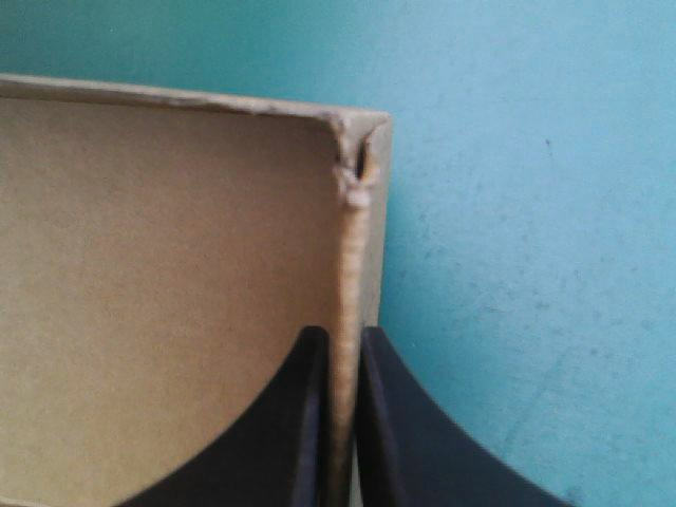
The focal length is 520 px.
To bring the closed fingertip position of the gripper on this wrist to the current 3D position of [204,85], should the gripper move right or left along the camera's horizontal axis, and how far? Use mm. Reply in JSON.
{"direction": "left", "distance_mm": 61}

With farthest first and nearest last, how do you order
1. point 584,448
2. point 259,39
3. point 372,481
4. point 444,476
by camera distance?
point 259,39 → point 584,448 → point 372,481 → point 444,476

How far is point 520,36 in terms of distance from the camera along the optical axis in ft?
0.723

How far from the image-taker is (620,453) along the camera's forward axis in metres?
0.200

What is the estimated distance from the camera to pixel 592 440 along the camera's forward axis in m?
0.202

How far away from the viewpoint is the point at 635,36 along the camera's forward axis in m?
0.214

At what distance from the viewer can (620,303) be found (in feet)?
0.674

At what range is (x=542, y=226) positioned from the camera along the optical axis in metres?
0.212

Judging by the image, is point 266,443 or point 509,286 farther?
point 509,286

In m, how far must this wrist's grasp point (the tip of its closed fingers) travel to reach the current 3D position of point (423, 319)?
0.099

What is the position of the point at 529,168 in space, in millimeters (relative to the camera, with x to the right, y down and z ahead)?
(79, -25, 215)

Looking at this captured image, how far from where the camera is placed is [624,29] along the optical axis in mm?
215

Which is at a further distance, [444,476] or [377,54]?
[377,54]

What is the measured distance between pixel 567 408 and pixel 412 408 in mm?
148

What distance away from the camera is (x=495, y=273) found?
0.213m

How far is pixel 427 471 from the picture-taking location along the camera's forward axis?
0.067 m

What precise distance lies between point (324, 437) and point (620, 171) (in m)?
0.170

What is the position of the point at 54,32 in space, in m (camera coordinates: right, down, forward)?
(-0.134, -0.093, 0.250)

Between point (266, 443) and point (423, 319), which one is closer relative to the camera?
point (266, 443)

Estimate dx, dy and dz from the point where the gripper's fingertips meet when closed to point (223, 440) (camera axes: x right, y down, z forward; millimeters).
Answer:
(-17, -2, -47)

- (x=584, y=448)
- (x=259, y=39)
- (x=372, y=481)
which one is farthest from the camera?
(x=259, y=39)

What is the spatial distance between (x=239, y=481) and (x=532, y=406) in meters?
0.172

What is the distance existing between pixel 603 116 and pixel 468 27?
66 mm

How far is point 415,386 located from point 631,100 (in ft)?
0.580

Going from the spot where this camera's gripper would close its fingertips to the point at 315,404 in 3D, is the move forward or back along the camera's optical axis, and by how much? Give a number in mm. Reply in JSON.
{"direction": "back", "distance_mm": 35}

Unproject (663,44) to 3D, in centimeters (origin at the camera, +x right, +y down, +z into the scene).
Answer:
(13.2, -7.4, 21.2)

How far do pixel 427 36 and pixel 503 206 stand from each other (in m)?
0.080
